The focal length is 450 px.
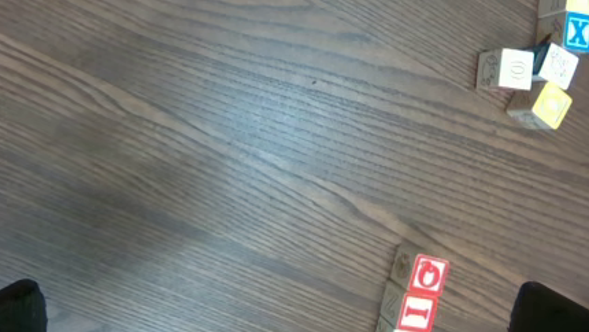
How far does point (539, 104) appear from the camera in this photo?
368mm

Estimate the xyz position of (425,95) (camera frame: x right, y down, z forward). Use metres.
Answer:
(0.109, -0.059, 0.375)

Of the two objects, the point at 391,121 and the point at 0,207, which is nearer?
the point at 0,207

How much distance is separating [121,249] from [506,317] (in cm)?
28.4

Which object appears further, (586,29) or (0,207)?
(586,29)

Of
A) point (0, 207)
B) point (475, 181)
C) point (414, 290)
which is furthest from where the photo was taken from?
point (475, 181)

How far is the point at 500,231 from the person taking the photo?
0.406m

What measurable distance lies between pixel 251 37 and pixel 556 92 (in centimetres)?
25.4

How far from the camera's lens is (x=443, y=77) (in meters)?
0.378

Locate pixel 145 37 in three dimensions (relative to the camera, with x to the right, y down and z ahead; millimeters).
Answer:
(-107, -92, 311)

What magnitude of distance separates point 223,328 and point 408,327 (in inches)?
5.65

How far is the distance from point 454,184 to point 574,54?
0.168 meters

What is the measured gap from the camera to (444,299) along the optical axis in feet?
1.301

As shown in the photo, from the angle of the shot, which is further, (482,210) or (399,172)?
(482,210)

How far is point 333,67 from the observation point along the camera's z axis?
1.152 feet

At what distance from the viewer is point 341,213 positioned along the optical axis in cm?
36.4

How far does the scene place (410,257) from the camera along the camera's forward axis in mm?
359

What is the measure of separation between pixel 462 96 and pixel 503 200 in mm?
101

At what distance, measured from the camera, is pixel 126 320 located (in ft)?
1.067

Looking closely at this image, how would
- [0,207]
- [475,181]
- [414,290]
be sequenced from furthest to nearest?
1. [475,181]
2. [414,290]
3. [0,207]

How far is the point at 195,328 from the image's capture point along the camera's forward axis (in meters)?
0.340

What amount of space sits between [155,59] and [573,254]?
412mm

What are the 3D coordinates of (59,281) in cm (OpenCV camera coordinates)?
(-16.7, 8.2, 31.0)
